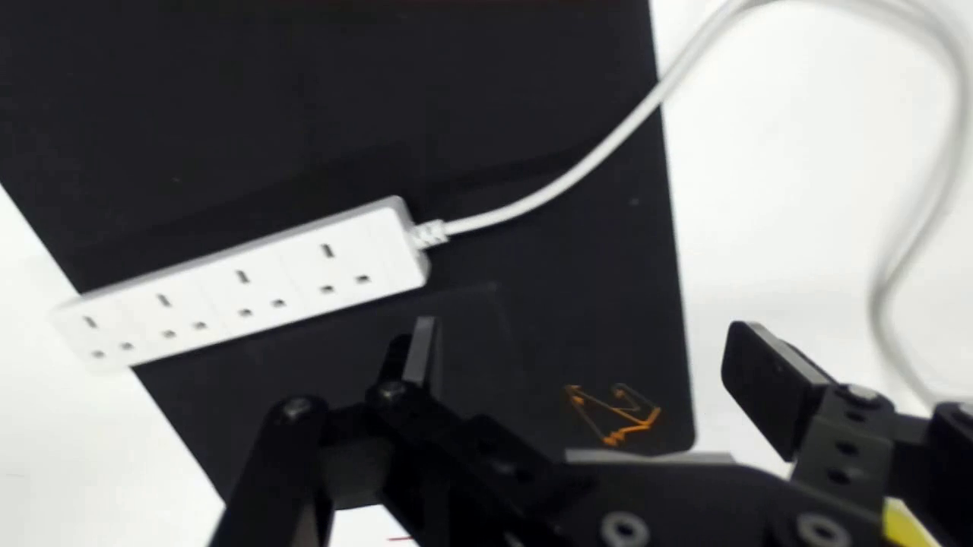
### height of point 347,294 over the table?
27 mm

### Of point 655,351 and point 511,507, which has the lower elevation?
point 655,351

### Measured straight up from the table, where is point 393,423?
202 mm

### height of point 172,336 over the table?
26 mm

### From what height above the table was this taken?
279 mm

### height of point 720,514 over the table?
226 mm

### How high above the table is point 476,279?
0 mm

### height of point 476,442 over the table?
212 mm

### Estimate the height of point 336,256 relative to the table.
27 mm

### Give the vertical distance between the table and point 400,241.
27 mm

